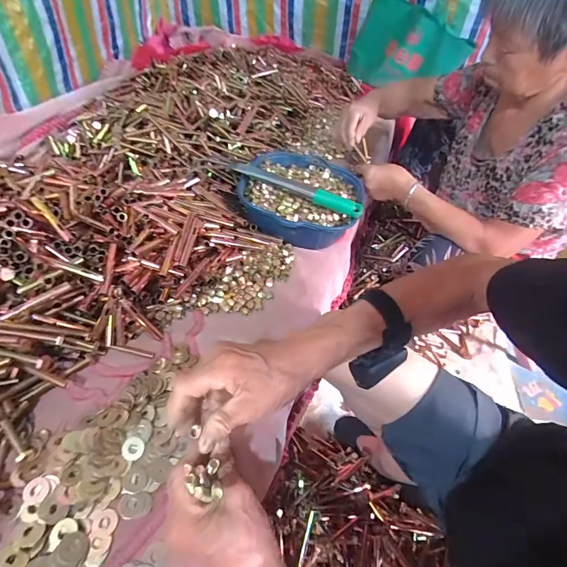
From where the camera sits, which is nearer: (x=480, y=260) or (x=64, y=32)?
(x=480, y=260)

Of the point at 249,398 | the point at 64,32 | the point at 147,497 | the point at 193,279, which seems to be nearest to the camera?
the point at 249,398

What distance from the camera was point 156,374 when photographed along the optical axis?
476 millimetres

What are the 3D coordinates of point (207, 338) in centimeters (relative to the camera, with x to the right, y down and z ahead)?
(-10.9, 7.9, 51.8)

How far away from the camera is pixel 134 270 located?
1.662ft

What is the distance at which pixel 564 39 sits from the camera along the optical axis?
562 mm

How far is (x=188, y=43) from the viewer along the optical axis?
1.32 m

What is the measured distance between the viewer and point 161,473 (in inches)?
15.78

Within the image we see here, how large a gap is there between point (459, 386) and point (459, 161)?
0.61 metres

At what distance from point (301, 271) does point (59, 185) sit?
0.47 m

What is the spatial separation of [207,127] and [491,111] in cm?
60.6

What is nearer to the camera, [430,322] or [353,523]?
[430,322]

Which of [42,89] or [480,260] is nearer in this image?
[480,260]

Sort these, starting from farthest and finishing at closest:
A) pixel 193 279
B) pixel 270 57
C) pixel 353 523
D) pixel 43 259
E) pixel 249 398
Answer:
pixel 270 57 > pixel 353 523 > pixel 193 279 > pixel 43 259 > pixel 249 398

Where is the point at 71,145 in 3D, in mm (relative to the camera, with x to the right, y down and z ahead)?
(-493, -321, 832)

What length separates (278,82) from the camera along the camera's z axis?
100.3 centimetres

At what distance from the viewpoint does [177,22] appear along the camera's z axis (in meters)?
1.39

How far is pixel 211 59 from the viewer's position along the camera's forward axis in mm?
1134

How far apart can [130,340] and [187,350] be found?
86 millimetres

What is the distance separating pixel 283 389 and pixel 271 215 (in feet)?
1.14

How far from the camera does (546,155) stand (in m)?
0.64

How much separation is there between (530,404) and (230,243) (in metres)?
0.90

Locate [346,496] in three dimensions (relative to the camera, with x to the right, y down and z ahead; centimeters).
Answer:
(11.5, 39.2, 67.6)
